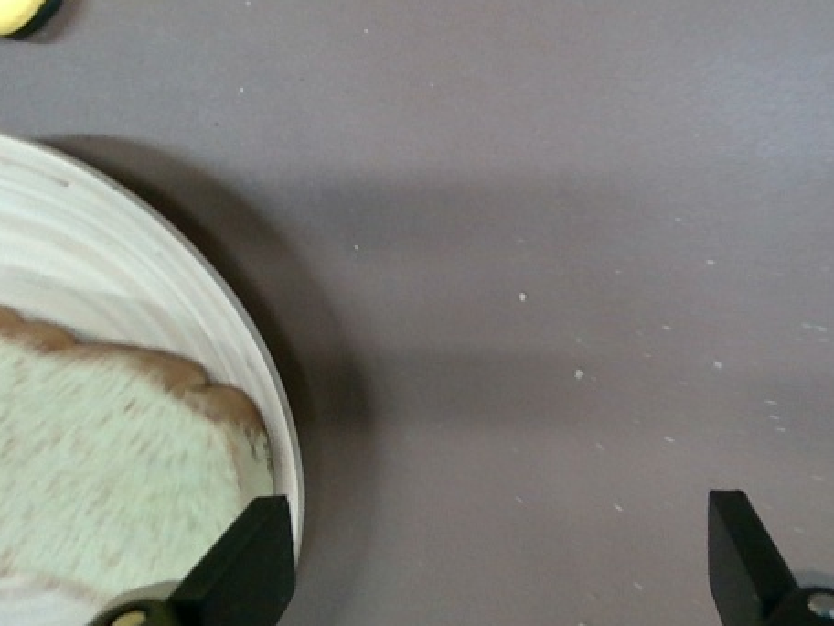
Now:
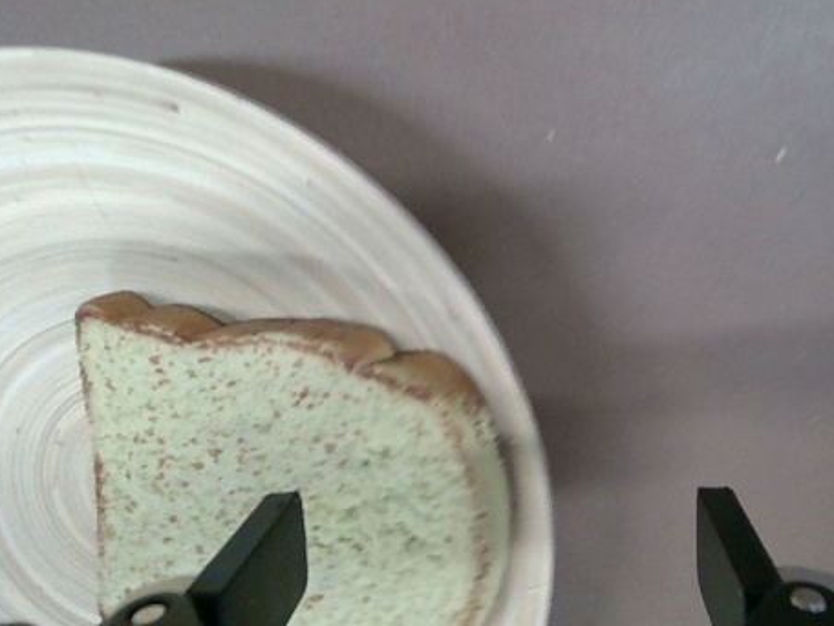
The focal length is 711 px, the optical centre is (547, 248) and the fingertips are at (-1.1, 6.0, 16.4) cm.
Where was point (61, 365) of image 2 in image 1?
out of view
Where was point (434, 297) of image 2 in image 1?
[238, 349]
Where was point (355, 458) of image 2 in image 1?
[161, 458]
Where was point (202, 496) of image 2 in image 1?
[35, 473]
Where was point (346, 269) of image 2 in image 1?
[180, 318]
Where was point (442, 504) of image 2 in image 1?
[219, 501]
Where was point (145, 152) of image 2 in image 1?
[36, 209]
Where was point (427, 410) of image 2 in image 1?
[216, 430]
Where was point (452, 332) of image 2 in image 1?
[248, 375]
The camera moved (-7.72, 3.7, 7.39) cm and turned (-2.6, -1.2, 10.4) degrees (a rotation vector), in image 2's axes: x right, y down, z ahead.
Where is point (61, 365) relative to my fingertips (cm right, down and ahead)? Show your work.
In image 1: out of view, so can't triangulate
Depth: about 25.5 cm
Right of the camera: about -17.7 cm
Down from the camera: about 4.2 cm
From the fingertips = (right, down, depth) - fingertips = (-17.7, 4.2, 25.5) - (-1.1, 6.0, 16.4) = (-16.6, -1.8, 9.1) cm
Between the fingers? no
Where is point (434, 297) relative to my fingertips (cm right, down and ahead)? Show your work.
In image 1: (238, 349)
Lens distortion: small
With the camera's turn undone = (238, 349) rotated by (2.6, 1.2, -10.4) degrees = (278, 368)
Parallax in x = 278 - 434 = -156 px
Pixels from centre = 278 - 547 = -269 px
Depth = (focal length * move right - pixels from centre * move ahead) / parallax = (711 * (-7.72) - (-269) * 7.39) / (-156) = (-5488.92 - (-1987.91)) / (-156) = -3501.01 / (-156) = 22.4 cm
Right of the camera = (x - centre x) * depth / focal length = (434 - 547) * 22.4 / 711 = -3.6 cm
Down from the camera = (y - centre y) * depth / focal length = (297 - 248) * 22.4 / 711 = 1.5 cm
From the fingertips = (right, down, depth) - fingertips = (-3.6, 1.5, 22.4) - (-1.1, 6.0, 16.4) = (-2.5, -4.5, 6.0) cm
Between the fingers? no
